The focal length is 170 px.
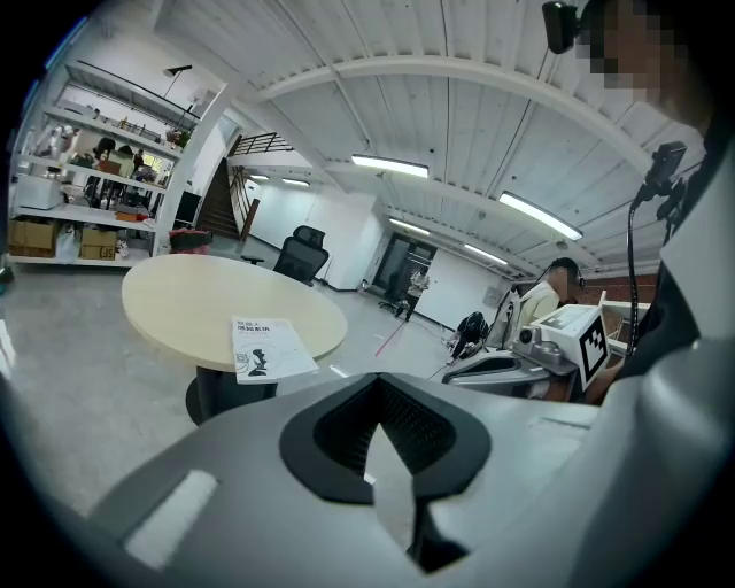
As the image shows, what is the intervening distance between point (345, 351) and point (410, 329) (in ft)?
7.821

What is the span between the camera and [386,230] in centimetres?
502.8

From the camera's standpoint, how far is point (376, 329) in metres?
3.108

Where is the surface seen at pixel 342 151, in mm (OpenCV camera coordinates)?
(-538, -2730, 2780)

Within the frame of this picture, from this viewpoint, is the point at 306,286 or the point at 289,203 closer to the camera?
the point at 306,286

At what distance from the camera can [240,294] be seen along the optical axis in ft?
1.966

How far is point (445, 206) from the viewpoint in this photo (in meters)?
3.359

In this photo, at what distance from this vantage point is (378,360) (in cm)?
207.0

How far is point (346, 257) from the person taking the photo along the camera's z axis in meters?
4.498

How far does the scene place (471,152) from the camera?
63.76 inches

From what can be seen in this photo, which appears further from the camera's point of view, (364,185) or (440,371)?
(364,185)

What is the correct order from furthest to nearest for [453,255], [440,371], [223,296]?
[453,255] → [440,371] → [223,296]

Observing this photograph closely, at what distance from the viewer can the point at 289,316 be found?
63.6 centimetres

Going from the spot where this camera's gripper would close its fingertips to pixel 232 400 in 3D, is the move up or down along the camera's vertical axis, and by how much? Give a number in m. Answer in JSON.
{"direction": "down", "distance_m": 0.598}

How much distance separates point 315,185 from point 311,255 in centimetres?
430.9

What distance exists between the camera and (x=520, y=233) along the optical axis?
270.9cm

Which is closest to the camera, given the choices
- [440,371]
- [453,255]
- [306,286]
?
[306,286]

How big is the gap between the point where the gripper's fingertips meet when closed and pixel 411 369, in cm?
231.8

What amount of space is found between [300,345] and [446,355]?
3343mm

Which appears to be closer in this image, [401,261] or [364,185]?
[364,185]

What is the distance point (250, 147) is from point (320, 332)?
787.9 centimetres

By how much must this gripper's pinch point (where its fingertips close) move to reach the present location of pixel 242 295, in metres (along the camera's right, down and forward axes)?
(-0.514, -0.040, 0.488)

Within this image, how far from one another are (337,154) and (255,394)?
4.043m

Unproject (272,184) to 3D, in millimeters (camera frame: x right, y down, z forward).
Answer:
(-3381, -3741, 4961)

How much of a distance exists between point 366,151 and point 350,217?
199.6 cm

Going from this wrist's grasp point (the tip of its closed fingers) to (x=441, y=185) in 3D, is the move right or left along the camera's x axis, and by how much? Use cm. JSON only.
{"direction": "right", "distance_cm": 120.0}

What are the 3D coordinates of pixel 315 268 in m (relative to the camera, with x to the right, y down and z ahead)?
(-0.525, -0.230, 1.591)
